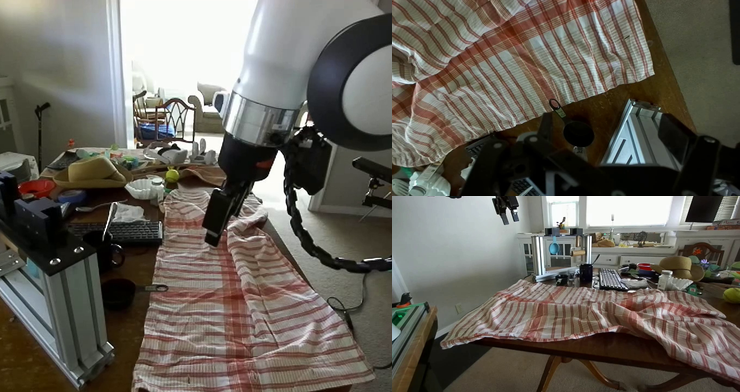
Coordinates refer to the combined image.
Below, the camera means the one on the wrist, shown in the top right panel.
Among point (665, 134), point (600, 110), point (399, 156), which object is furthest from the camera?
point (399, 156)

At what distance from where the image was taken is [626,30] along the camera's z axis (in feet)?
1.357

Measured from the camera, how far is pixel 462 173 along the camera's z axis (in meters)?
0.681

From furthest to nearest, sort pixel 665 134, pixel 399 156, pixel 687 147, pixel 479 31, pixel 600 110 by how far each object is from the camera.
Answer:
pixel 399 156 → pixel 600 110 → pixel 479 31 → pixel 665 134 → pixel 687 147

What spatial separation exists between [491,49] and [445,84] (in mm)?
171

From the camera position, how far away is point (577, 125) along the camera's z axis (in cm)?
52.9

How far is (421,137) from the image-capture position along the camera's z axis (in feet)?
1.939

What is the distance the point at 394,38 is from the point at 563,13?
370 millimetres

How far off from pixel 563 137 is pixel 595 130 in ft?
0.311

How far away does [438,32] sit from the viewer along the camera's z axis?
443 mm

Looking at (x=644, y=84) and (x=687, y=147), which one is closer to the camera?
(x=687, y=147)

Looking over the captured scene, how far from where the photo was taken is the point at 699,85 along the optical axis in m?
1.294

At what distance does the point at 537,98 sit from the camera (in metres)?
0.522

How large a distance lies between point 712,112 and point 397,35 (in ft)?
5.505

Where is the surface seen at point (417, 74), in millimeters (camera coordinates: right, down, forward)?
(-358, -60, 478)

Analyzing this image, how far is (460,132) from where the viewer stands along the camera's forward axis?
60.2 centimetres

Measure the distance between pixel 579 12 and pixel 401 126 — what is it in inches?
23.17

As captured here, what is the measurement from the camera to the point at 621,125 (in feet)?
1.607

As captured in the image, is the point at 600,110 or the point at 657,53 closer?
the point at 657,53

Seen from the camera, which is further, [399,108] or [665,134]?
[399,108]

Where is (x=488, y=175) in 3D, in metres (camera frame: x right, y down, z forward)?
(-0.034, 0.033, 0.086)

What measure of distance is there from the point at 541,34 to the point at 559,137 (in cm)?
28.8

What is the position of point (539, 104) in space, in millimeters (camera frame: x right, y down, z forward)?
(-74, 14, 529)
